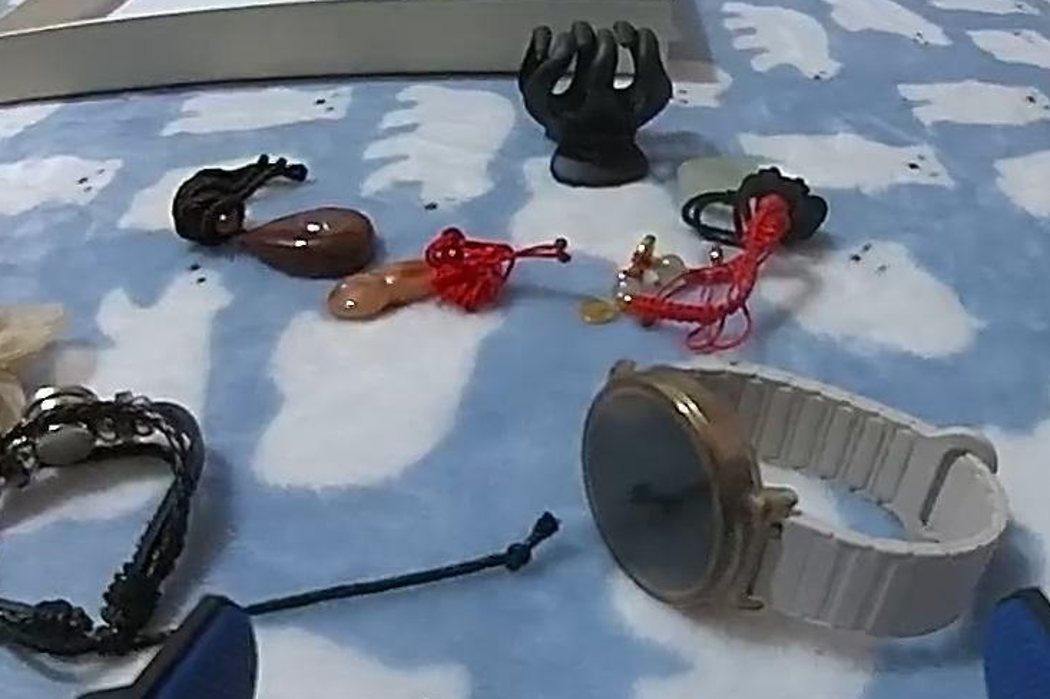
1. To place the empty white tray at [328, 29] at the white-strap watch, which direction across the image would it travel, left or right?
right
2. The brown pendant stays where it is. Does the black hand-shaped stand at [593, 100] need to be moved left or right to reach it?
left
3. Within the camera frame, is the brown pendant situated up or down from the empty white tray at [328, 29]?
down
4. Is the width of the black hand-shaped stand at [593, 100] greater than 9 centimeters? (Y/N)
N
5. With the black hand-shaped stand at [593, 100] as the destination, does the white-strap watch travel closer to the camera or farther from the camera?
farther
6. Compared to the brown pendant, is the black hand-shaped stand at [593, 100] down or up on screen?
up
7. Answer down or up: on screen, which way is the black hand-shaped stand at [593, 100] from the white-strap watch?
up
